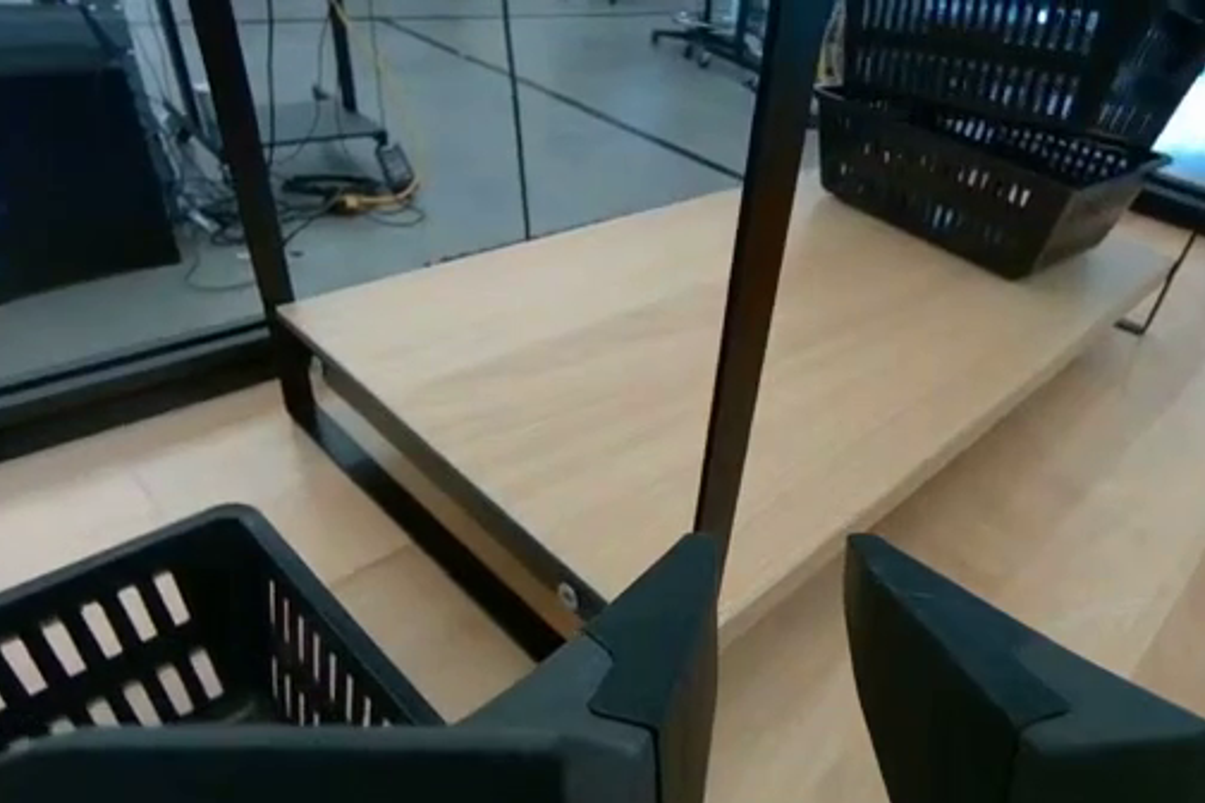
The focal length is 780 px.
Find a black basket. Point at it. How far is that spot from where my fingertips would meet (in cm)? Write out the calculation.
Where the fingertips would meet: pixel (776, 573), depth ≈ 11.0 cm
Black basket: pixel (1014, 192), depth ≈ 34.8 cm
Ahead = object depth - fingertip depth = 34.8 - 11.0 = 23.8 cm
Right of the fingertips ≈ 13.0 cm
Down from the fingertips ≈ -13.0 cm
Distance = √(ahead² + right² + down²) = √(23.8² + 13.0² + (-13.0)²) = 30.1 cm
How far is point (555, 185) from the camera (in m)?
3.08
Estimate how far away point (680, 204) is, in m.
0.40
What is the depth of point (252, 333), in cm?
30.2
